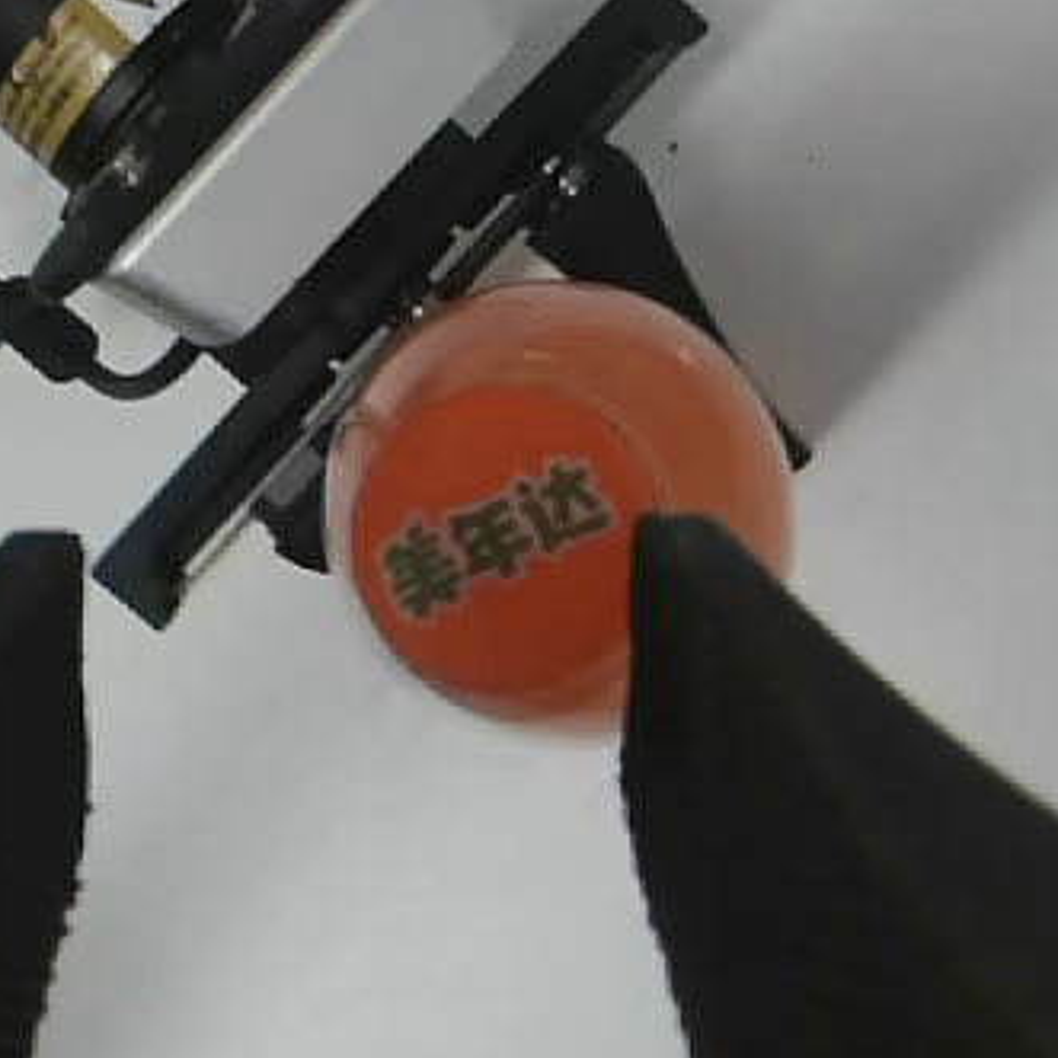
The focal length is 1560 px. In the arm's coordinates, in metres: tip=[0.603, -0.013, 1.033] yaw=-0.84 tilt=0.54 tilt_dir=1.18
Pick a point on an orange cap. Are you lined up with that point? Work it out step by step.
Orange cap: at (484, 535)
Spot straight below the gripper: (472, 579)
Gap right in the picture: about 0.002 m
Gap up in the picture: about 0.005 m
Picture right, in the arm's axes = (cos(yaw), sin(yaw)) = (cos(-0.84), sin(-0.84)) = (0.667, -0.745)
Picture up, in the arm's axes = (-sin(yaw), cos(yaw)) = (0.745, 0.667)
Move = gap right * picture right + gap up * picture up = 0.002 * (0.667, -0.745) + 0.005 * (0.745, 0.667) = (0.005, 0.002) m
Goal = tip + move = (0.603, -0.013) + (0.005, 0.002) = (0.608, -0.011) m
Length of the move = sqrt(0.005^2 + 0.002^2) = 0.005 m
Lined up (within 0.02 m)? 0.005 < 0.02, so yes
